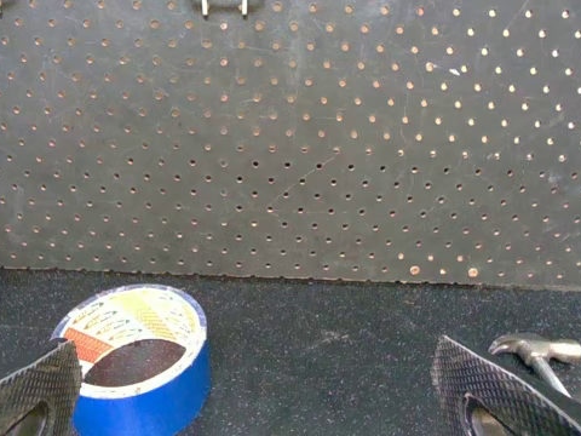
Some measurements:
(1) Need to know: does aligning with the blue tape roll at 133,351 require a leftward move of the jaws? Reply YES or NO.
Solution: YES
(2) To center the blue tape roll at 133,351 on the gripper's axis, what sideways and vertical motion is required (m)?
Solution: left by 0.09 m; down by 0.14 m
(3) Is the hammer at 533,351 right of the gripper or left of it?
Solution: right
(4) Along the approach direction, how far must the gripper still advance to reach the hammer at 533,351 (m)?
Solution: 0.12 m
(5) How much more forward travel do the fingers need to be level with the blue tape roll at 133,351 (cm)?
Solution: 13 cm
